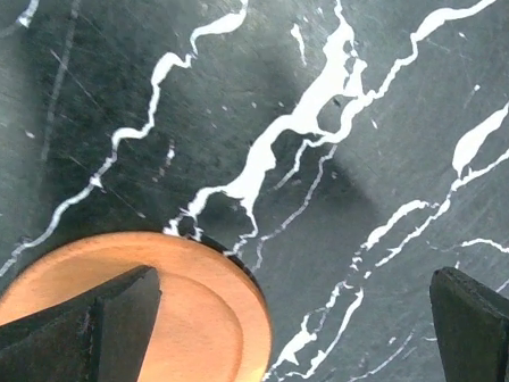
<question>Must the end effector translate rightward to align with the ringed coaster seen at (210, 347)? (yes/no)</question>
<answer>no</answer>
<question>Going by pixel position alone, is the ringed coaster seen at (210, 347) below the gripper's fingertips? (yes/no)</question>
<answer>yes</answer>
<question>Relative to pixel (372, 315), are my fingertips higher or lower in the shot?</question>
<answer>higher</answer>
